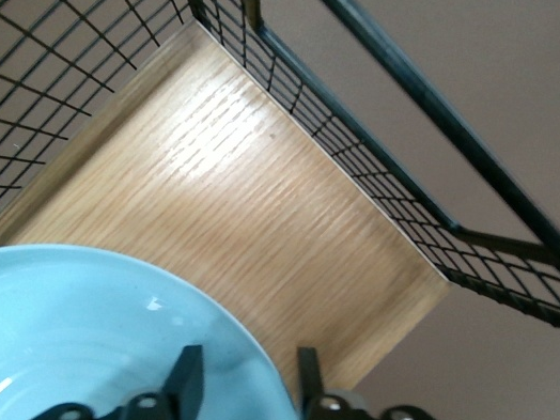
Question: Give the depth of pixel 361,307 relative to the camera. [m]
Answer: About 0.17 m.

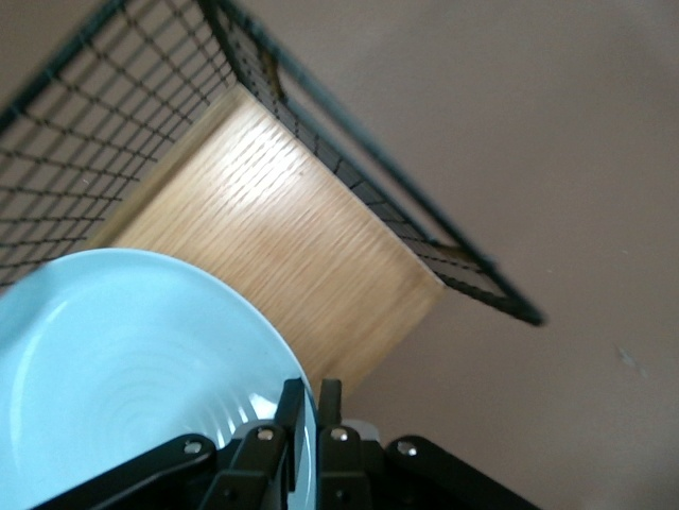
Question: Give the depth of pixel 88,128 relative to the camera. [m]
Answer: About 0.35 m.

